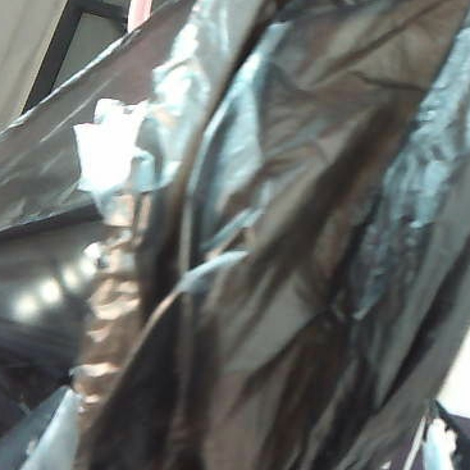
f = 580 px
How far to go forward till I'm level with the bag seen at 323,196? Roughly 4cm.
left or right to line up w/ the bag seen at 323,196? Right.
